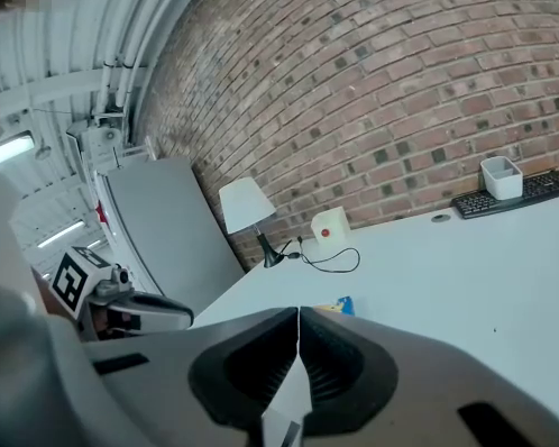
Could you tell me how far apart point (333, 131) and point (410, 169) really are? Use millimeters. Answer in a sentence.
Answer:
The distance separating point (333, 131) and point (410, 169) is roughly 293 mm.
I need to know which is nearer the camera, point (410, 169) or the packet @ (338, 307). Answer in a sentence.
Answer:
In this photo, of point (410, 169) and the packet @ (338, 307), the one closer to the camera is the packet @ (338, 307).
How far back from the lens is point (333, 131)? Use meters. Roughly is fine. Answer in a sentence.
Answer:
Point (333, 131) is at a depth of 0.54 m.
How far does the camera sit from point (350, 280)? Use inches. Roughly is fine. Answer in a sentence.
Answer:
From where the picture was taken, point (350, 280) is about 14 in away.
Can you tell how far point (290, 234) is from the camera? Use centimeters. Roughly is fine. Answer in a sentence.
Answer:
In this image, the depth of point (290, 234) is roughly 86 cm.
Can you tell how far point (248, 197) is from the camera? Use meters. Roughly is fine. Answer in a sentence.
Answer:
The z-distance from the camera to point (248, 197) is 0.62 m.
